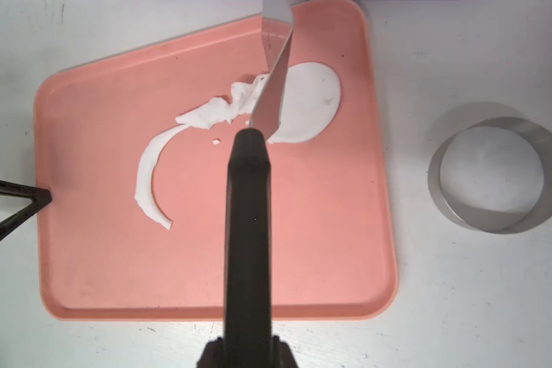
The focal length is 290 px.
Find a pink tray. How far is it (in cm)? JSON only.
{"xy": [120, 268], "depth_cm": 32.1}
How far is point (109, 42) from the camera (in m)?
0.342
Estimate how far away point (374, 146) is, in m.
0.257
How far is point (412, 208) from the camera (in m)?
0.248
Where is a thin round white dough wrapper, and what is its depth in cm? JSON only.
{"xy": [311, 99], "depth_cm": 27.4}
